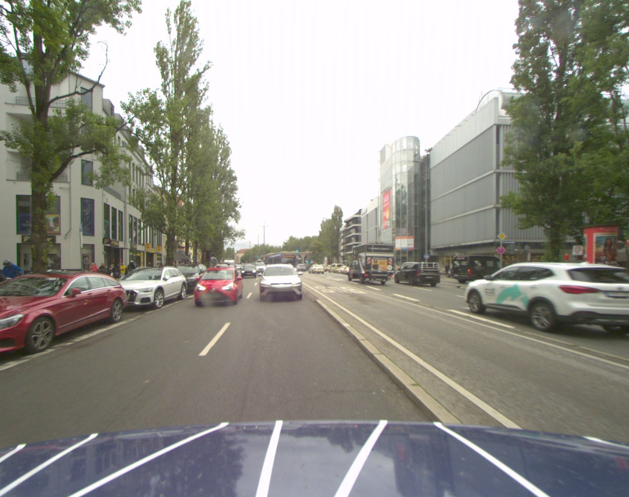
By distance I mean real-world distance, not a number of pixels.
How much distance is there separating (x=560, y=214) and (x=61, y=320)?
27355mm

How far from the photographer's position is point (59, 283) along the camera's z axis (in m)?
6.24

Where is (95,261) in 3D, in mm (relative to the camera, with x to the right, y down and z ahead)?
(-21030, 1226, 27181)

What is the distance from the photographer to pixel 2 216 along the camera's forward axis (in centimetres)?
2431

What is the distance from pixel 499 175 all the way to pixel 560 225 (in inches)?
729

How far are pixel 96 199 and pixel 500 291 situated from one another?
32.4 metres

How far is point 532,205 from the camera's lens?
2412 cm

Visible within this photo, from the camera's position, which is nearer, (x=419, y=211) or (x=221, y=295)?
(x=221, y=295)

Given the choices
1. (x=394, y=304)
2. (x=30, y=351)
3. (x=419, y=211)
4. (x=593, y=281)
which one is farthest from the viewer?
(x=419, y=211)

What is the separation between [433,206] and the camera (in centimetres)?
5409

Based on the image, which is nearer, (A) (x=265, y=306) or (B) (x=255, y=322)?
(B) (x=255, y=322)

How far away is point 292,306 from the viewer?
11563 millimetres

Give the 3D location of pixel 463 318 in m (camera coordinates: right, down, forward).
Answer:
(4.48, 2.19, 9.99)

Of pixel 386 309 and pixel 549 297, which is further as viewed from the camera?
pixel 386 309

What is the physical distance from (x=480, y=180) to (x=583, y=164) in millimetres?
24763

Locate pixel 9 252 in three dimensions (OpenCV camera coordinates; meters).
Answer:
(-26.97, 0.32, 24.33)

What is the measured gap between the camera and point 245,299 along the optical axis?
46.4ft

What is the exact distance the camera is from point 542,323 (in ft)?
25.8

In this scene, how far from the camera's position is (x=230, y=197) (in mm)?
61357

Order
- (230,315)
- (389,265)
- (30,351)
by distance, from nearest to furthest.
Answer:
(30,351) < (230,315) < (389,265)

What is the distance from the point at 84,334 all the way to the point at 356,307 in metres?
8.37

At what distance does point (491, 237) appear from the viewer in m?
38.5

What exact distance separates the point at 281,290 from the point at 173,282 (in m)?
4.55
